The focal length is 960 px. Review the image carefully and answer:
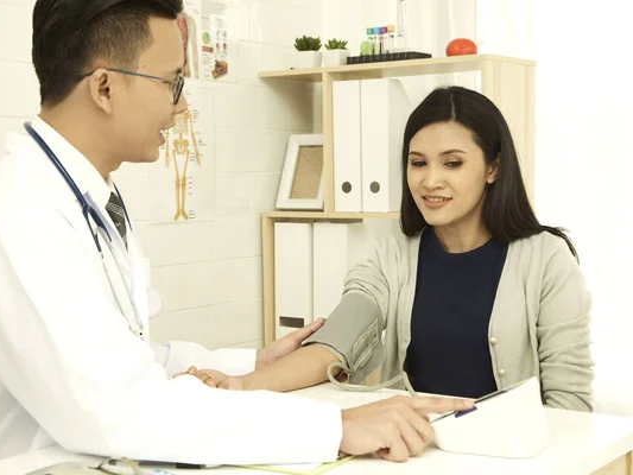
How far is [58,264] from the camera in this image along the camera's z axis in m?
1.36

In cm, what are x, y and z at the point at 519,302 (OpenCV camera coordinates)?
(47, 15, 222)

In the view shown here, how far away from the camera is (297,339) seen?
2061 mm

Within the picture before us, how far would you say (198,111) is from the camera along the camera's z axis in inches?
139

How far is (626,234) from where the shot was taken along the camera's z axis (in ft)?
11.9

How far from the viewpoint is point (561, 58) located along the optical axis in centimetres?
370

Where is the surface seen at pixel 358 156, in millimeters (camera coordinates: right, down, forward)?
(154, -301, 3559)

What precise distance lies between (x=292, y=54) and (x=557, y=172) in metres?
1.17

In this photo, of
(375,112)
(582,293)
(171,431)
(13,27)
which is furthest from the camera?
(375,112)

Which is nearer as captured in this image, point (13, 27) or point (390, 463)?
point (390, 463)

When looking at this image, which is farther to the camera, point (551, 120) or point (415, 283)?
point (551, 120)

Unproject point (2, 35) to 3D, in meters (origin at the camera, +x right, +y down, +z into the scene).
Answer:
(-0.91, -0.59, 2.81)

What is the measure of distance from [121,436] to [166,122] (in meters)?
0.68

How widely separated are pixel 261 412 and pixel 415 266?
1090mm

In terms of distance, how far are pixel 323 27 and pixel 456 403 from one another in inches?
113

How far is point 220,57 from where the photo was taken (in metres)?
3.59

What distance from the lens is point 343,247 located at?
11.9 ft

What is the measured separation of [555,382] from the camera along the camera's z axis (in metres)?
2.14

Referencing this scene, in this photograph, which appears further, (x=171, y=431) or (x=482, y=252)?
(x=482, y=252)

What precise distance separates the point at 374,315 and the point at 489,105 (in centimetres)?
61

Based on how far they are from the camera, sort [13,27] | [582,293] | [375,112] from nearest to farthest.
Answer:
[582,293]
[13,27]
[375,112]

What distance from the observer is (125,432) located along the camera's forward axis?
130 centimetres

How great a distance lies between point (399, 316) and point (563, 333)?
40 cm
